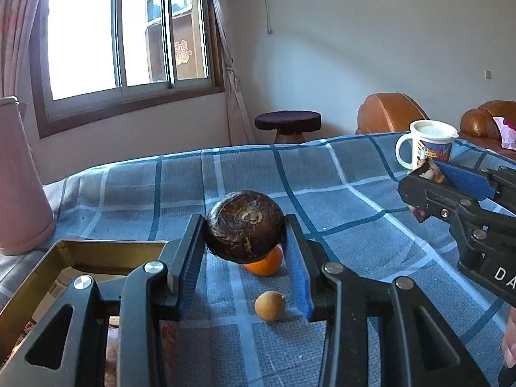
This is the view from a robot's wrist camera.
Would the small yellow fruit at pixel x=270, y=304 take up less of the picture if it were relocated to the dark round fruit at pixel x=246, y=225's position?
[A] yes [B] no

B

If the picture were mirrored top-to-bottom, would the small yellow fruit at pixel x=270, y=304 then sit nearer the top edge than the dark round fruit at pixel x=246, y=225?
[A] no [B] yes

B

